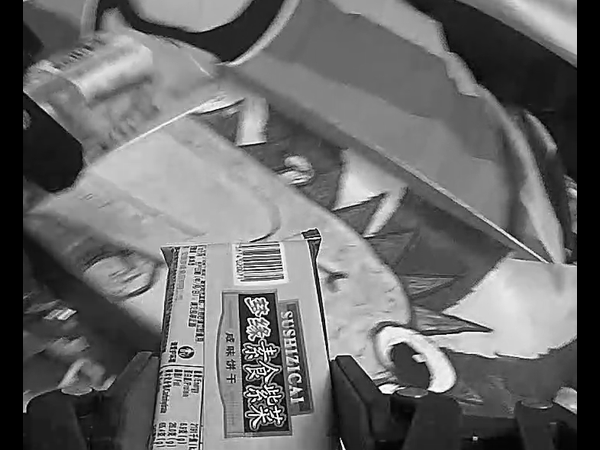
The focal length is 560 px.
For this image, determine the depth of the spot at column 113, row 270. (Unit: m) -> 0.289m
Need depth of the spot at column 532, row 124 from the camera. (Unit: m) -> 0.576m
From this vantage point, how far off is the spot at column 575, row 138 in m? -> 0.747m
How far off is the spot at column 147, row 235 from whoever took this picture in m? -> 0.318m
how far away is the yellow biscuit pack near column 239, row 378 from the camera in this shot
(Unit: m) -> 0.134m
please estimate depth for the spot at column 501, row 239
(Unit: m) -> 0.411m
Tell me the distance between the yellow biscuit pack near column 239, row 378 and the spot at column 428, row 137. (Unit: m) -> 0.382m
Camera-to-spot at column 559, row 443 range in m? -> 0.081m
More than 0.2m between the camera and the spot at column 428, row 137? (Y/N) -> Y
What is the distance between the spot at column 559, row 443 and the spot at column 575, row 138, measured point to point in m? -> 0.771m
